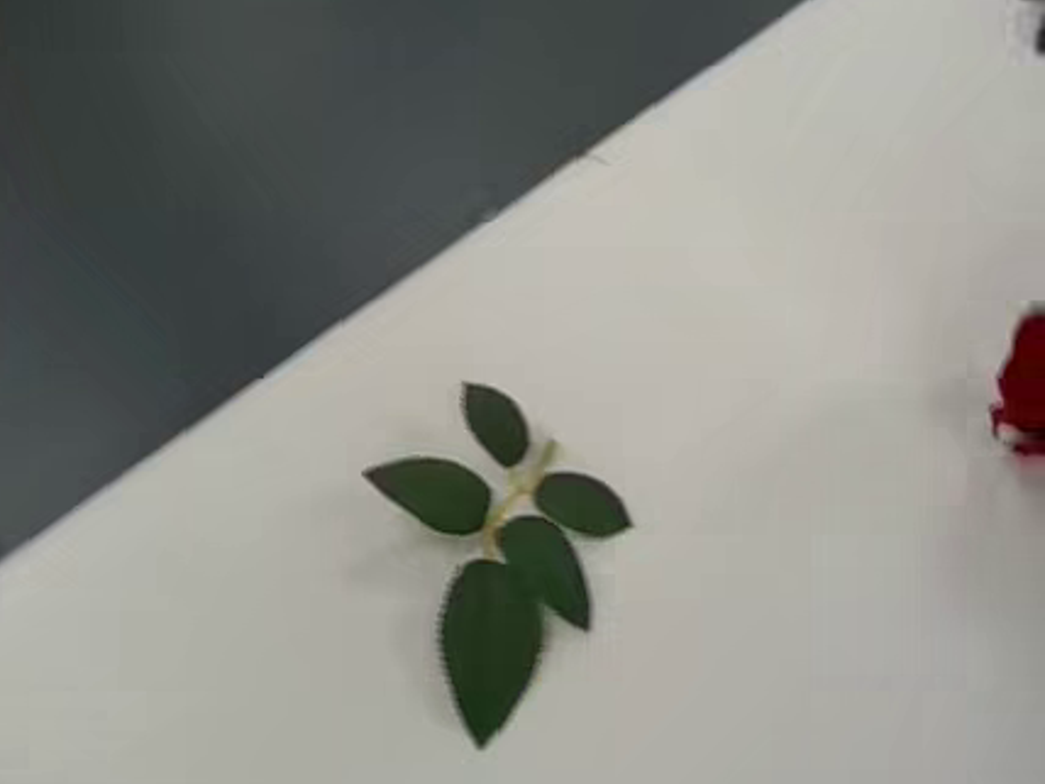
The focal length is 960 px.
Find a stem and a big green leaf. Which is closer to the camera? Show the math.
Stem: pixel (545, 457), depth ≈ 46.0 cm
Big green leaf: pixel (489, 626), depth ≈ 40.5 cm
Comparison: 40.5 < 46.0
Closer to the camera: big green leaf
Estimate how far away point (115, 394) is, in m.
1.49
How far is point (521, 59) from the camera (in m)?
1.90
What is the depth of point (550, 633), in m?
0.41
